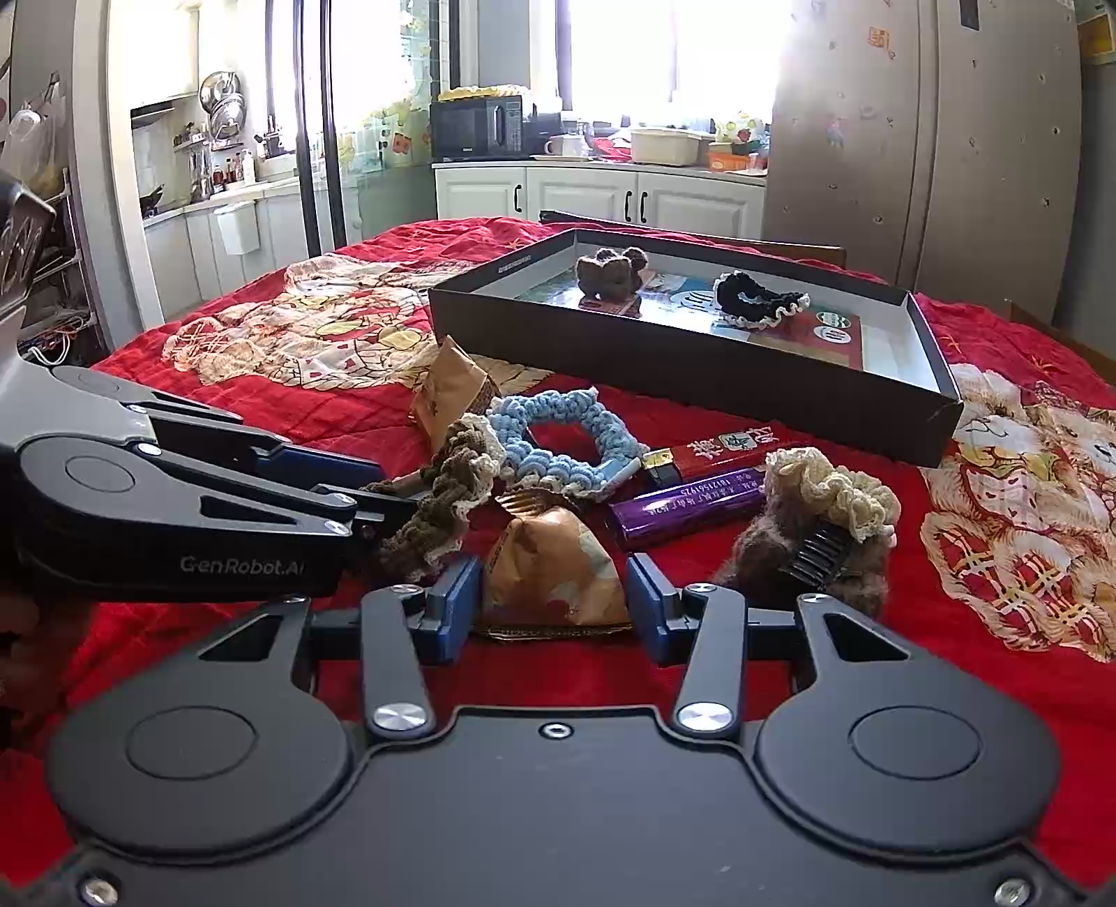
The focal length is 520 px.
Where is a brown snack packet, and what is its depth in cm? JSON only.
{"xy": [455, 388], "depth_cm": 22.0}
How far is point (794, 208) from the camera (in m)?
1.16
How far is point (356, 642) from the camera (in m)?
0.08
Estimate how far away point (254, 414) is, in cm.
26.8
